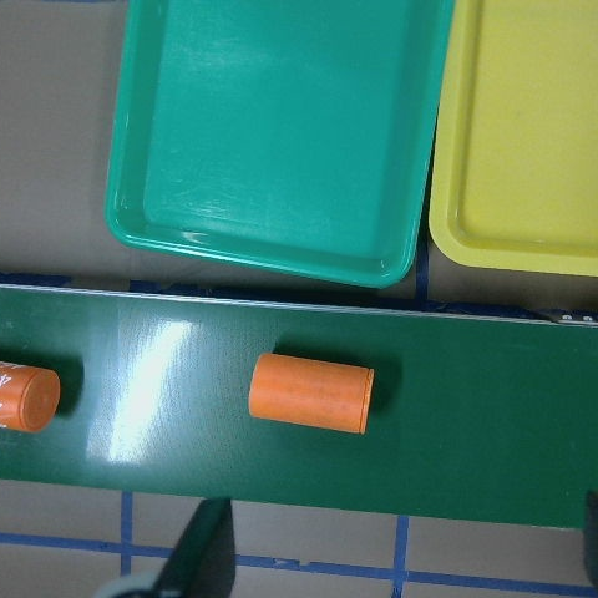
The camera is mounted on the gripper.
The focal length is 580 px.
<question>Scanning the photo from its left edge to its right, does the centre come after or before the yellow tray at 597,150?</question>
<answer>before</answer>
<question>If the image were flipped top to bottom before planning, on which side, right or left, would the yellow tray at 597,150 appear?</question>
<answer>right</answer>
